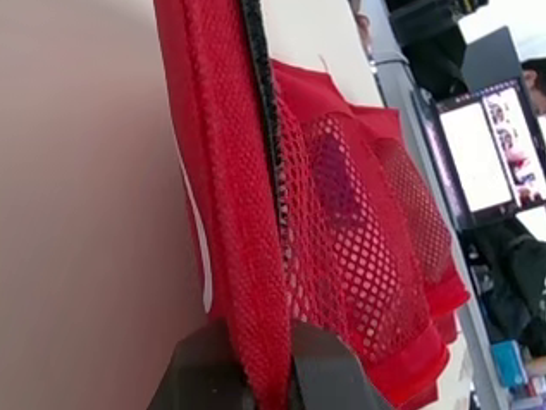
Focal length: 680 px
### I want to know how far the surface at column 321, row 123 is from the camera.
I'd estimate 20.9 cm.

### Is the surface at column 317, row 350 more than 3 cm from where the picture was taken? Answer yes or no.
yes

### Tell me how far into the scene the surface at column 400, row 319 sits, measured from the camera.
Looks like 19.5 cm.

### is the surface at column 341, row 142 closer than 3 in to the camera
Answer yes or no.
no

